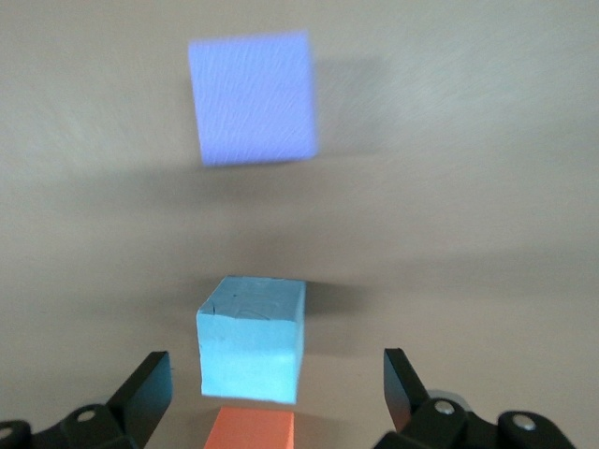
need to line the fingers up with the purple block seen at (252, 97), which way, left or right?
Left.
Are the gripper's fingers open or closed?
Open
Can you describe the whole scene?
Three coloured blocks sit in a rough line on a plain beige-grey surface: a violet-blue one at the top, a light blue one below it and an orange one at the bottom edge. Two black gripper fingers reach in from the lower left and lower right. Soft shadows fall across the surface.
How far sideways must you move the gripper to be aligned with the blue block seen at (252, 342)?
17 millimeters left.
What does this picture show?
A robot gripper's view of a few coloured blocks on a plain, light surface.
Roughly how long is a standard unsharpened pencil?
About 19 centimetres
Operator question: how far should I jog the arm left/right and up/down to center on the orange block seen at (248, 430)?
31 millimeters left, 118 millimeters down.
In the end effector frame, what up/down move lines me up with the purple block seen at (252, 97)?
121 millimeters up.
